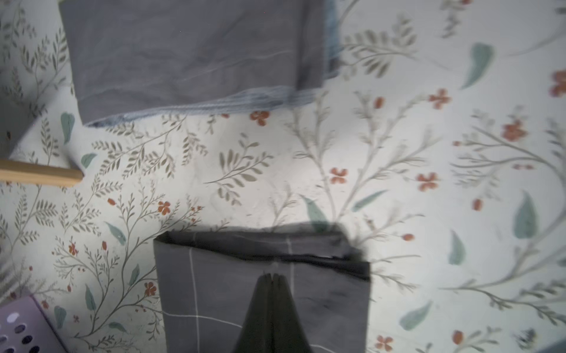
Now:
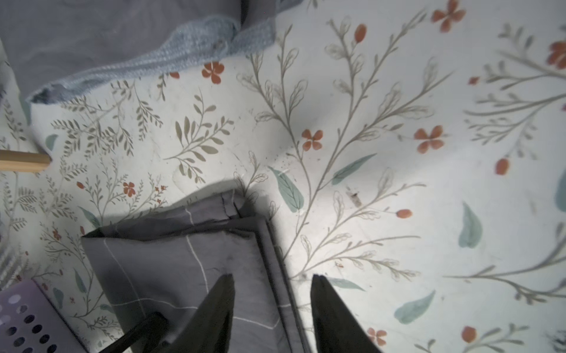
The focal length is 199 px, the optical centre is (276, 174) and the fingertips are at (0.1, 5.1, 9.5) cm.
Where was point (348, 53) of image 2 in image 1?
[369, 115]
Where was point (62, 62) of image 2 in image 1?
[134, 99]
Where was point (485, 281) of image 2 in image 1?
[468, 292]
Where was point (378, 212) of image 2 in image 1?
[388, 235]
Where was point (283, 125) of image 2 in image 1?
[315, 162]
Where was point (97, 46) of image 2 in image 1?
[168, 90]
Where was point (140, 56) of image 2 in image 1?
[205, 101]
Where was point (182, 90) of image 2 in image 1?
[230, 127]
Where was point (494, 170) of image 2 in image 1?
[471, 206]
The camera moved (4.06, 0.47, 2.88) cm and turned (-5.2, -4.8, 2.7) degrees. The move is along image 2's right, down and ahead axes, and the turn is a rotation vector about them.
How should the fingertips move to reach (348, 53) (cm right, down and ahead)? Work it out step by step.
Match in image 1: (369, 115)
Lens distortion: small
Corrected for the turn = (369, 115) rotated by (5.2, 4.8, -2.7) degrees = (390, 86)
Disparity in x = 390 − 348 = 42 px
Pixels from centre = 390 − 276 = 114 px
Depth = (focal length × move right − pixels from centre × move ahead) ÷ disparity = (199 × 4.06 − 114 × 2.88) ÷ 42 = (807.94 − 328.32) ÷ 42 = 479.62 ÷ 42 = 11.4 cm
Right of the camera ≈ 4.2 cm
Down from the camera ≈ -6.5 cm
Offset = (right, down, depth) − fingertips = (4.2, -6.5, 11.4) − (0.1, 5.1, 9.5) = (4.1, -11.6, 1.9) cm
Between the fingers? no
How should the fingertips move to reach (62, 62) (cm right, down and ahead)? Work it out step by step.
Match in image 1: (134, 99)
Lens distortion: small
Corrected for the turn = (134, 99) rotated by (5.2, 4.8, -2.7) degrees = (150, 89)
Disparity in x = 150 − 62 = 88 px
Pixels from centre = 150 − 276 = -126 px
Depth = (focal length × move right − pixels from centre × move ahead) ÷ disparity = (199 × 4.06 − (-126) × 2.88) ÷ 88 = (807.94 − (-362.88)) ÷ 88 = 1170.82 ÷ 88 = 13.3 cm
Right of the camera ≈ -14.3 cm
Down from the camera ≈ -7.0 cm
Offset = (right, down, depth) − fingertips = (-14.3, -7.0, 13.3) − (0.1, 5.1, 9.5) = (-14.4, -12.1, 3.8) cm
Between the fingers? no
